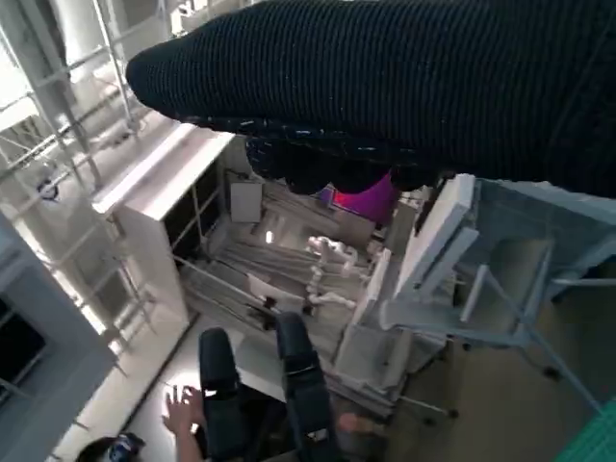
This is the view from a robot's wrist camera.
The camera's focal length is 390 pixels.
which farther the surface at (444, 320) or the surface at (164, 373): the surface at (164, 373)
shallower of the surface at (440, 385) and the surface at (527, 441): the surface at (527, 441)
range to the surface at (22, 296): 2.5 metres
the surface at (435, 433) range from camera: 2.7 metres
